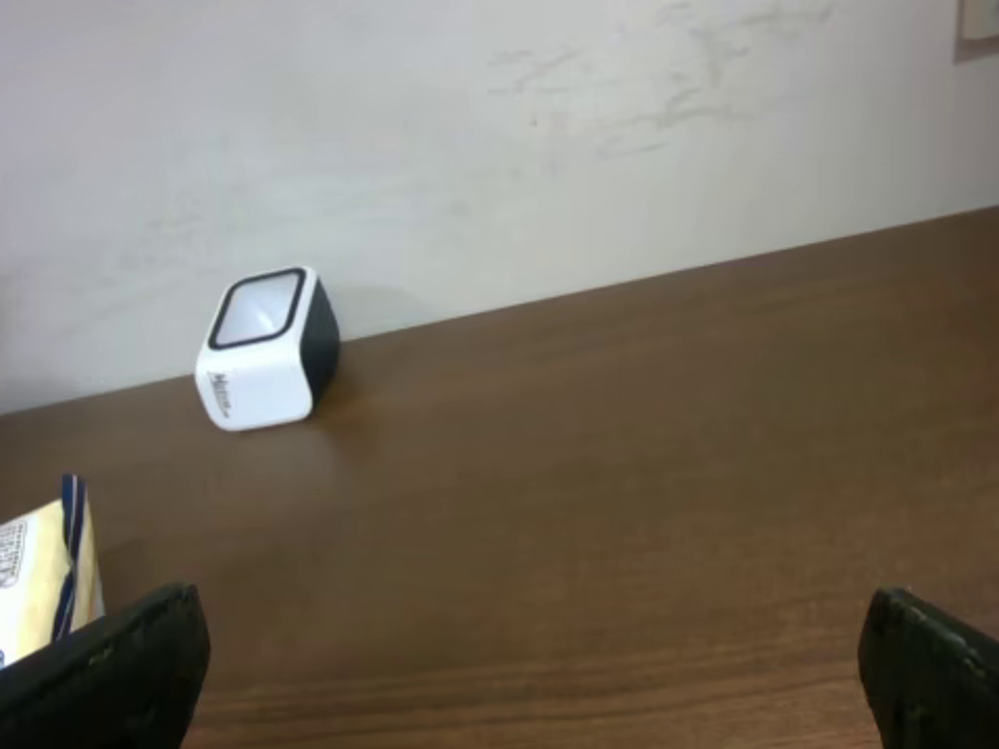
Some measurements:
is the small white cube scanner over 24 cm wide
A. Yes
B. No
B
